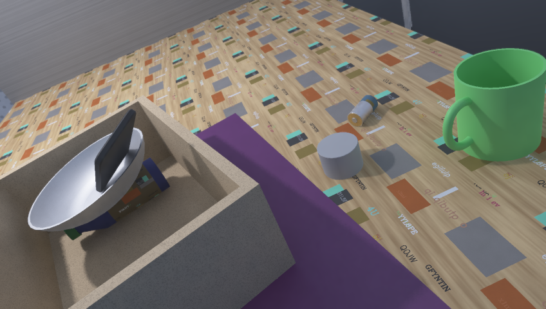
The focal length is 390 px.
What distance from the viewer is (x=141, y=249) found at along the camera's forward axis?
52.7 centimetres

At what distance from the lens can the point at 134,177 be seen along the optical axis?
0.498 metres

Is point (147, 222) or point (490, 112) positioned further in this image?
point (147, 222)

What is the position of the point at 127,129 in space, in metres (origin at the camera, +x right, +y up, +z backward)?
(-0.173, 0.030, -0.465)

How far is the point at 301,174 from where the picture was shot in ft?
1.797

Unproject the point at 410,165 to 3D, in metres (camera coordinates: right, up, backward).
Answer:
(0.173, -0.014, -0.491)

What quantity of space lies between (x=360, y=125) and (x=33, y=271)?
1.567 feet

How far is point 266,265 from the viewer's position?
0.405 meters

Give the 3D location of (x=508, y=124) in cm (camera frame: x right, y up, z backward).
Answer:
(25.3, 3.2, -41.7)

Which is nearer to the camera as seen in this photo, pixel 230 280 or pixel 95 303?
pixel 95 303

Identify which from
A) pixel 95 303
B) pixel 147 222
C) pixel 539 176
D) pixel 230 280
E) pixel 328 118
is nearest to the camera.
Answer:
pixel 95 303

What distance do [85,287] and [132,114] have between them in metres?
0.239

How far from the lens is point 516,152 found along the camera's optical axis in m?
0.438

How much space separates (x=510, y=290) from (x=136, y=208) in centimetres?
48.8

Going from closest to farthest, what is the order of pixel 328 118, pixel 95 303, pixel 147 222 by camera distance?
pixel 95 303 → pixel 147 222 → pixel 328 118

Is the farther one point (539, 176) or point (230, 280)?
point (539, 176)

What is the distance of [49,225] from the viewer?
0.506 metres

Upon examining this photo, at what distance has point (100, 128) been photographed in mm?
622

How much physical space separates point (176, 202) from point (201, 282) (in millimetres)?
240

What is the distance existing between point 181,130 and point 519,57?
0.411 meters

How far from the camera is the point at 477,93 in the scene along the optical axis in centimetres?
41.1

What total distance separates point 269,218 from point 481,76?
31.6 centimetres

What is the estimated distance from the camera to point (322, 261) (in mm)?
419
